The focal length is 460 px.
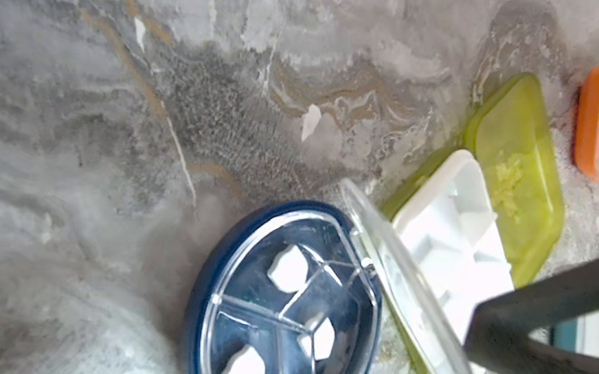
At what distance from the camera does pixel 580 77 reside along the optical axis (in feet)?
1.011

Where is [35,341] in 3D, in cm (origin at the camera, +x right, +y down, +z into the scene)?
(-6.3, 3.4, 11.0)

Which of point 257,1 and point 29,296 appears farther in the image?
point 257,1

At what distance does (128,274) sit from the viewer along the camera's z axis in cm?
12.3

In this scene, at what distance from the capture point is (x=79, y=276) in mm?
115

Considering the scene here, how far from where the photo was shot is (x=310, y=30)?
0.160 m

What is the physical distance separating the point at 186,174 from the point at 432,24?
13.1 centimetres

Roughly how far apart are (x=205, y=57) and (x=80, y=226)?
56 millimetres

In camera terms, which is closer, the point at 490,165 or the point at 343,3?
the point at 343,3

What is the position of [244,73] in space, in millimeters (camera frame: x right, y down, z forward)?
(-17, -33, 144)

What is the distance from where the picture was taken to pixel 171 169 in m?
0.130

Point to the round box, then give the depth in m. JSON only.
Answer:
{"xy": [284, 328], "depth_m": 0.149}

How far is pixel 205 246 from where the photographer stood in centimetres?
13.7

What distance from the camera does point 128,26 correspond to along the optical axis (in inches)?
4.80

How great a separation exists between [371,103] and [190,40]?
7.6cm

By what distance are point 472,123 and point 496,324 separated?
11.9cm

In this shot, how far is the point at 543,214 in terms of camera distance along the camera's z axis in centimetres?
27.2

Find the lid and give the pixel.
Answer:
[416,307]

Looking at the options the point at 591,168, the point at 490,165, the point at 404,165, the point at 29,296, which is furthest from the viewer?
the point at 591,168

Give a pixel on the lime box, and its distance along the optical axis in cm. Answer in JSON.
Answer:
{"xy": [514, 165], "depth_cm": 25.0}
